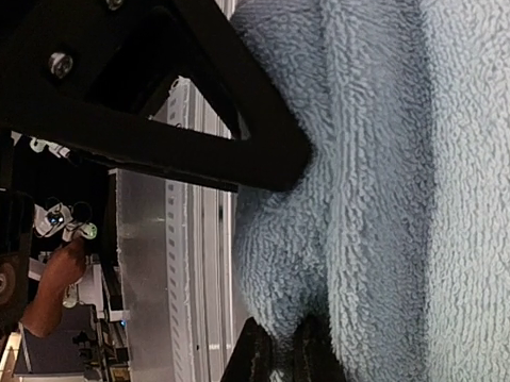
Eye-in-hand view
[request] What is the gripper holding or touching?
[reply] A blue towel
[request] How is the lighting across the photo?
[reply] It is uneven, with the right side fairly bright and the left background quite dark.
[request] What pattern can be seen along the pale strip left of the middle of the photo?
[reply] It has a row of small, evenly spaced marks or slots along its length.
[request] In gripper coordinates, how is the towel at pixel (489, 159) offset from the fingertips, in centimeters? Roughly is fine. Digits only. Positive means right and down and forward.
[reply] [4, -6, -1]
